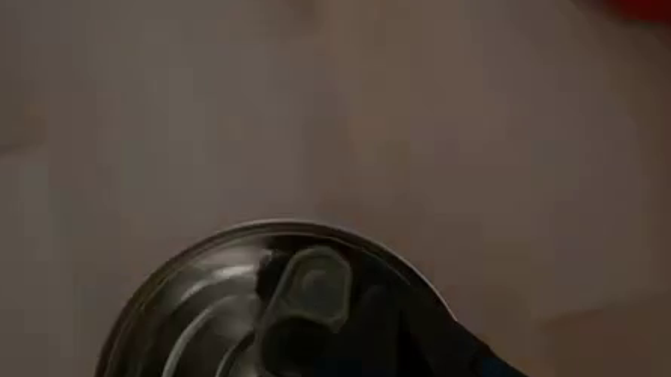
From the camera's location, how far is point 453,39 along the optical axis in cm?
15.7

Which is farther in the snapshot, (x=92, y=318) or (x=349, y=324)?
(x=92, y=318)

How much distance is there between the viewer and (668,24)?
0.521ft

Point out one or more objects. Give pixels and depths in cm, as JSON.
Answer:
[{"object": "tin", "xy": [204, 331], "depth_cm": 14.6}]

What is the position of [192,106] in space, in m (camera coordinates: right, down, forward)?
(-0.044, -0.025, 0.154)

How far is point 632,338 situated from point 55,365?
0.18 m

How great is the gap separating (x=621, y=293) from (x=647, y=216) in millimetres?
26

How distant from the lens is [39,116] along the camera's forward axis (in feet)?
0.50

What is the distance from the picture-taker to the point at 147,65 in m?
0.15

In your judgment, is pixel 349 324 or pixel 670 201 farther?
pixel 670 201

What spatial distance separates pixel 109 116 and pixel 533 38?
134 mm

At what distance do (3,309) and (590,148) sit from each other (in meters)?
0.19

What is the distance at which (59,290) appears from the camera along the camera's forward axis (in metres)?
0.15

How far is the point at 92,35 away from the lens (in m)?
0.15

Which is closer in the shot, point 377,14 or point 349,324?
point 349,324

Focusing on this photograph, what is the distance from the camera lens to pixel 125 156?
5.97 inches

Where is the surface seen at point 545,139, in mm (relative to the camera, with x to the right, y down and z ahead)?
(66, -15, 155)

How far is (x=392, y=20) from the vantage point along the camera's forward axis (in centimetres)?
15.8
